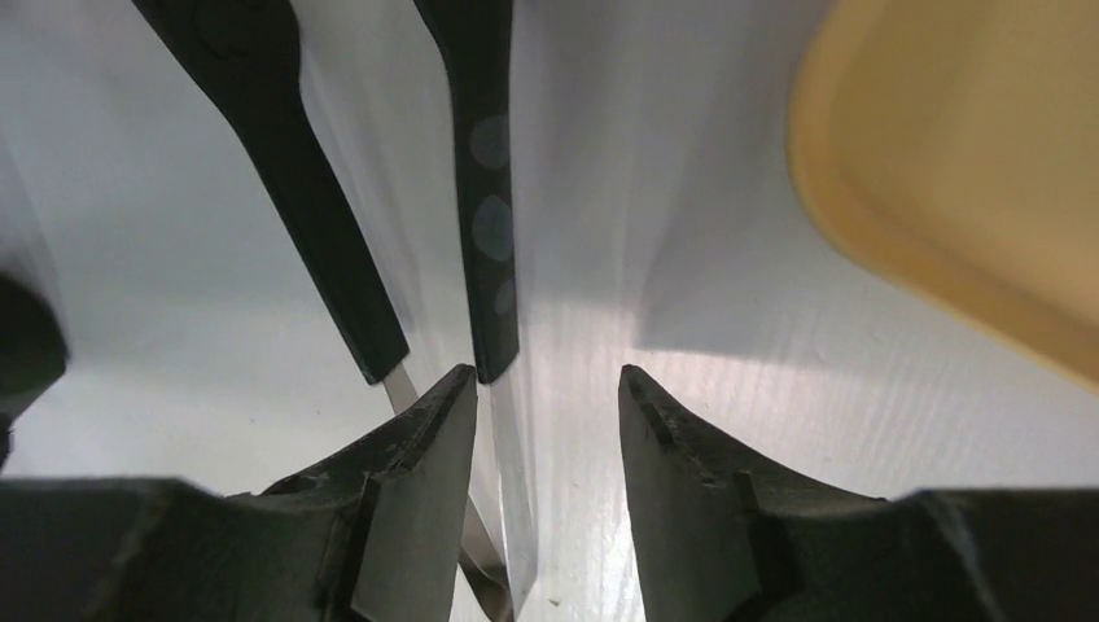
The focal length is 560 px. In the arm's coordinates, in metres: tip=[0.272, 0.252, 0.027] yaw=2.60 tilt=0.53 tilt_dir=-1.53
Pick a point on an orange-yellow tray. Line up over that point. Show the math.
Orange-yellow tray: pixel (944, 139)
Going straight down, the gripper lands at: (570, 339)
Gap right in the picture ≈ 0.080 m
Gap up in the picture ≈ 0.062 m
Picture right, in the arm's axes = (cos(yaw), sin(yaw)) = (cos(2.60), sin(2.60)) = (-0.857, 0.516)
Picture up, in the arm's axes = (-sin(yaw), cos(yaw)) = (-0.516, -0.857)
Move = gap right * picture right + gap up * picture up = 0.080 * (-0.857, 0.516) + 0.062 * (-0.516, -0.857) = (-0.101, -0.012) m
New position = tip + move = (0.272, 0.252) + (-0.101, -0.012) = (0.171, 0.240) m
Distance to move = sqrt((-0.101)^2 + (-0.012)^2) = 0.102 m
Lined up before moving (within 0.02 m)? 0.102 >= 0.02, so no
